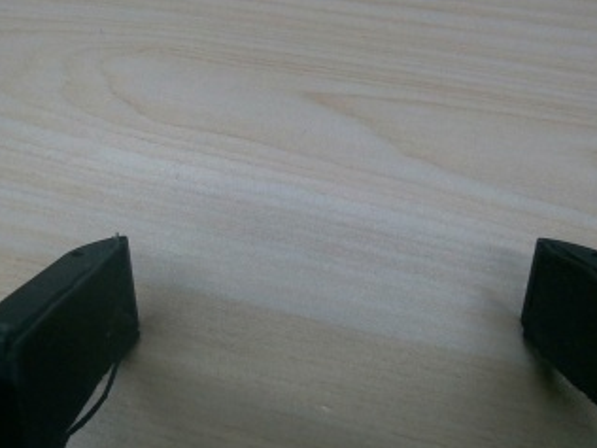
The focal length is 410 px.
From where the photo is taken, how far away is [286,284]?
10.4 centimetres

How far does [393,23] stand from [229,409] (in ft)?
0.449

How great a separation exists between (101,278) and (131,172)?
0.055 metres

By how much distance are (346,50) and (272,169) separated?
0.181 feet

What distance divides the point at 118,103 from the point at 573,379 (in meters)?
0.138

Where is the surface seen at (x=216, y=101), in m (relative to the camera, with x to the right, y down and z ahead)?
(-0.026, -0.039, 0.131)

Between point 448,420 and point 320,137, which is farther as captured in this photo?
point 320,137

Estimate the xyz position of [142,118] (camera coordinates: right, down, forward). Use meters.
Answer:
(-0.049, -0.033, 0.127)

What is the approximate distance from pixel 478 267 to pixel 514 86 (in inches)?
2.69

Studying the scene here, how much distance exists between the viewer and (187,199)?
0.375 feet

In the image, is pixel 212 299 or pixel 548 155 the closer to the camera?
pixel 212 299

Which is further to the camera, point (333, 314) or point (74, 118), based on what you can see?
point (74, 118)

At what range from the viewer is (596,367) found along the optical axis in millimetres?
70

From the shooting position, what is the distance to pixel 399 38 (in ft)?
0.475

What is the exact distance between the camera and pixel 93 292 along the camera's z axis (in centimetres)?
6.8

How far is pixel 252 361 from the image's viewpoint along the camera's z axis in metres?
0.095

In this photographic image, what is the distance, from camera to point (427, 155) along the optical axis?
122 mm

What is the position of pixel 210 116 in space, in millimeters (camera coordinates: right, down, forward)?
(-27, -34, 128)

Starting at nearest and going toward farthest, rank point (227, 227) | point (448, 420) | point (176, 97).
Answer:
1. point (448, 420)
2. point (227, 227)
3. point (176, 97)

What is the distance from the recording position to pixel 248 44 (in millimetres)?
143

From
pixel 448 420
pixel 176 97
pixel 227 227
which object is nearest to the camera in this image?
pixel 448 420

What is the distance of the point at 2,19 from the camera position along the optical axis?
0.147m
